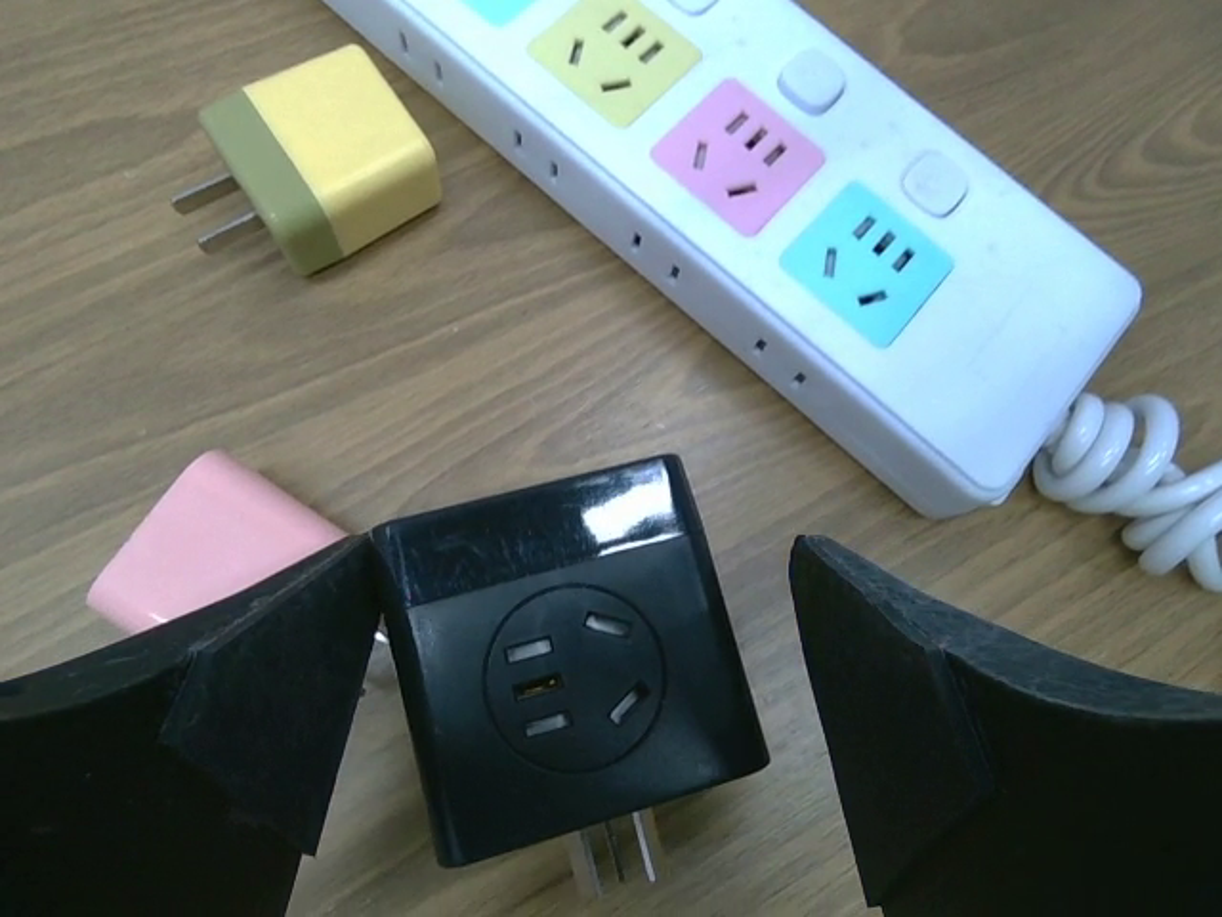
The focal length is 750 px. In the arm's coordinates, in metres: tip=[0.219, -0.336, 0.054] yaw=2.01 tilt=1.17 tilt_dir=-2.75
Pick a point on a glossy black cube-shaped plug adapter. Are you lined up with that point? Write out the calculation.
Glossy black cube-shaped plug adapter: pixel (564, 669)
Spot straight below the gripper: (587, 550)
Gap right in the image ≈ -0.005 m
Gap up in the image ≈ -0.023 m
Image right, in the arm's axes = (cos(yaw), sin(yaw)) = (cos(2.01), sin(2.01)) = (-0.425, 0.905)
Image up, in the arm's axes = (-sin(yaw), cos(yaw)) = (-0.905, -0.425)
Move = gap right * image right + gap up * image up = -0.005 * (-0.425, 0.905) + (-0.023) * (-0.905, -0.425) = (0.023, 0.005) m
Goal = tip + move = (0.219, -0.336) + (0.023, 0.005) = (0.242, -0.331) m
Distance to move = sqrt(0.023^2 + 0.005^2) = 0.024 m
Lined up (within 0.02 m)? 0.024 >= 0.02, so no
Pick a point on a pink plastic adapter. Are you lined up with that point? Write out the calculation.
Pink plastic adapter: pixel (201, 554)
Spot straight below the gripper: (587, 550)
Gap right in the image ≈ -0.079 m
Gap up in the image ≈ 0.001 m
Image right, in the arm's axes = (cos(yaw), sin(yaw)) = (cos(2.01), sin(2.01)) = (-0.425, 0.905)
Image up, in the arm's axes = (-sin(yaw), cos(yaw)) = (-0.905, -0.425)
Move = gap right * image right + gap up * image up = -0.079 * (-0.425, 0.905) + 0.001 * (-0.905, -0.425) = (0.033, -0.072) m
Goal = tip + move = (0.219, -0.336) + (0.033, -0.072) = (0.252, -0.408) m
Distance to move = sqrt(0.033^2 + (-0.072)^2) = 0.079 m
Lined up (within 0.02 m)? 0.079 >= 0.02, so no
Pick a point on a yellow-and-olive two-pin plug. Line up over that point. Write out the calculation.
Yellow-and-olive two-pin plug: pixel (335, 153)
Spot straight below the gripper: (587, 550)
Gap right in the image ≈ -0.061 m
Gap up in the image ≈ 0.097 m
Image right, in the arm's axes = (cos(yaw), sin(yaw)) = (cos(2.01), sin(2.01)) = (-0.425, 0.905)
Image up, in the arm's axes = (-sin(yaw), cos(yaw)) = (-0.905, -0.425)
Move = gap right * image right + gap up * image up = -0.061 * (-0.425, 0.905) + 0.097 * (-0.905, -0.425) = (-0.062, -0.096) m
Goal = tip + move = (0.219, -0.336) + (-0.062, -0.096) = (0.157, -0.432) m
Distance to move = sqrt((-0.062)^2 + (-0.096)^2) = 0.114 m
Lined up already (within 0.02 m)? 0.114 >= 0.02, so no
